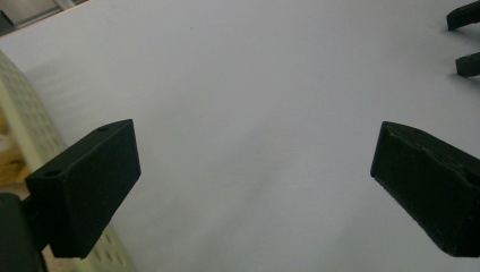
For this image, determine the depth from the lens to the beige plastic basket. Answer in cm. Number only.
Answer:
15.2
